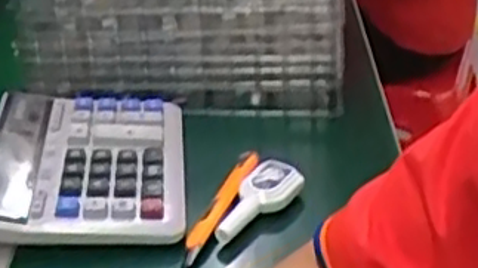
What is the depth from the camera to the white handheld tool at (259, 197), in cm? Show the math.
Edges: (293, 166), (218, 245)
True size parallel to the image plane ≈ 8.3 cm
Size in pixels = √((293 - 218)² + (245 - 166)²) = 109 px
Focal length ≈ 840 px
Depth = focal length · true size / size in pixels = 840 · 8.3 / 109 = 64.0 cm
